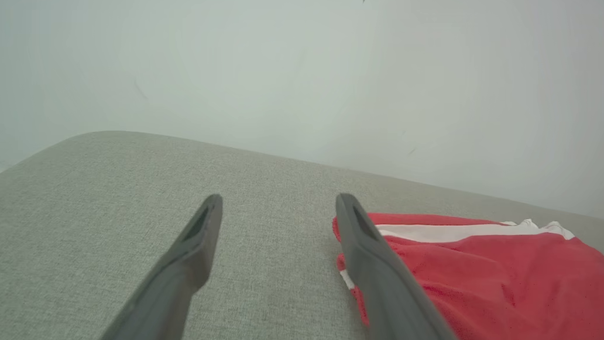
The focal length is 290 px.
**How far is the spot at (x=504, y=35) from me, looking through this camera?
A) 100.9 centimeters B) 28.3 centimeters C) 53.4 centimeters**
C) 53.4 centimeters

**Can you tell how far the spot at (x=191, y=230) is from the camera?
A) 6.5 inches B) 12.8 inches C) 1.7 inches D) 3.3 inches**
D) 3.3 inches

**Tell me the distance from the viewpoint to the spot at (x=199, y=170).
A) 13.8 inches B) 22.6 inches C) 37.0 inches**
A) 13.8 inches

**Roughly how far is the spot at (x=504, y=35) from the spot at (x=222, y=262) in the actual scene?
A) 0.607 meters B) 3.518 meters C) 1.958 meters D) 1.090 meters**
A) 0.607 meters

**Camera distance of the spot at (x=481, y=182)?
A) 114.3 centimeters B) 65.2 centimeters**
B) 65.2 centimeters

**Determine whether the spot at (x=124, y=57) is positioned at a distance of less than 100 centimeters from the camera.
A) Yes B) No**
A) Yes

